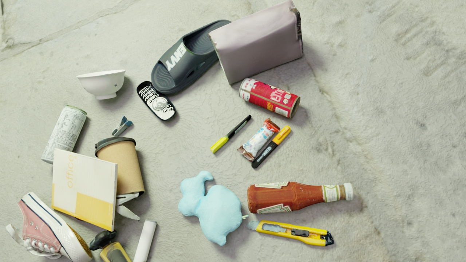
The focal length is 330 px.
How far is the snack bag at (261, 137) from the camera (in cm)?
74.4
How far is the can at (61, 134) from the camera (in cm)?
82.7
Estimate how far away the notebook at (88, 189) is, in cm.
73.3
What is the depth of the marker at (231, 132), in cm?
76.7
